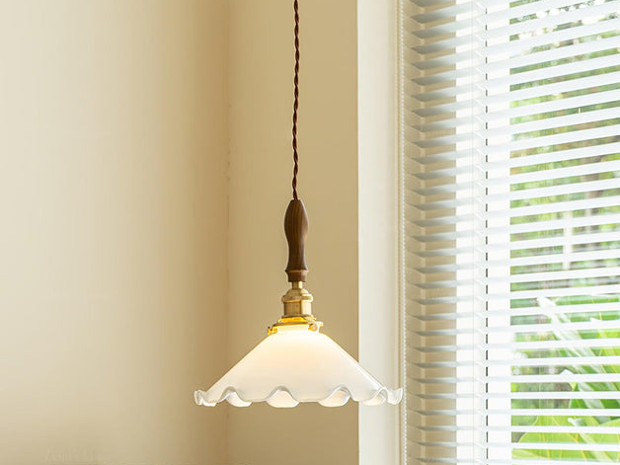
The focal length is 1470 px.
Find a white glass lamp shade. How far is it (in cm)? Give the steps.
Pixel: (296, 374)
Opposite edges: (195, 392), (401, 390)
Size in pixels = √((401 − 195)² + (392 − 390)²) = 206 px
Real size ≈ 24.8 cm
Depth = focal length × real size ÷ size in pixels = 1470 × 24.8 ÷ 206 = 177.0 cm
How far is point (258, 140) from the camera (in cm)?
231.1
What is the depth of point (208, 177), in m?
2.339
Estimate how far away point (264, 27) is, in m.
2.311
